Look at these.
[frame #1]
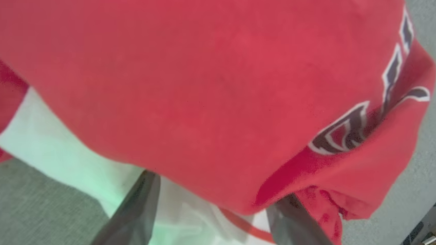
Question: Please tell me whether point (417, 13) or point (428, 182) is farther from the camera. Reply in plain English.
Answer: point (428, 182)

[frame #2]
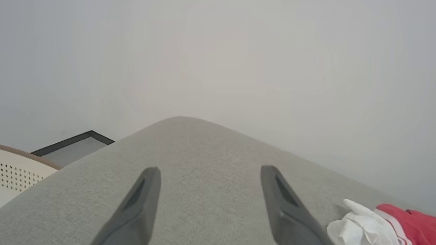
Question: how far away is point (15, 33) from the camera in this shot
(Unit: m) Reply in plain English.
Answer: 0.609 meters from the camera.

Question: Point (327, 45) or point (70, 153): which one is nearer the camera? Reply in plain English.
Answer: It's point (327, 45).

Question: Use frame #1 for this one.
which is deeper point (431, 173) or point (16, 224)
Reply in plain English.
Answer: Farther: point (431, 173)

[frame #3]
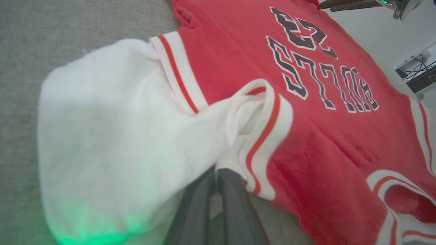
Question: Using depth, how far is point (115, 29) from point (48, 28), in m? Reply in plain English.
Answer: Just about 0.037 meters.

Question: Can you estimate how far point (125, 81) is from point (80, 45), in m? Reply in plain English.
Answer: They're about 0.038 meters apart.

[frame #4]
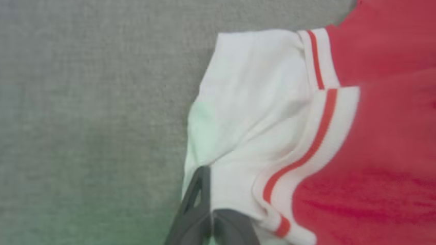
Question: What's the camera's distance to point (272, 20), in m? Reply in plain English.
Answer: I'd estimate 0.177 meters.

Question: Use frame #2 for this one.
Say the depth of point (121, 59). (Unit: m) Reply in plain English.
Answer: It's about 0.830 meters away.

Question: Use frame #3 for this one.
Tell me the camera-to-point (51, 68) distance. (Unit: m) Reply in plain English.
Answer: 0.083 meters or so.

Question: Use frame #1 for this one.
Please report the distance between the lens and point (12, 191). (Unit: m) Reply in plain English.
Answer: 0.110 meters, roughly.

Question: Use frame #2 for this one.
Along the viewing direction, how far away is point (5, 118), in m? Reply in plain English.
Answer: Depth: 0.676 meters.

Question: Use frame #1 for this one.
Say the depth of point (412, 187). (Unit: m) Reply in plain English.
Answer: 0.181 meters.

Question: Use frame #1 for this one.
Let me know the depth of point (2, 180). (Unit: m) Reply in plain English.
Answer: I'd say 0.109 meters.

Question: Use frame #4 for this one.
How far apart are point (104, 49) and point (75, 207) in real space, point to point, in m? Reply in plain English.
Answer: About 0.089 meters.

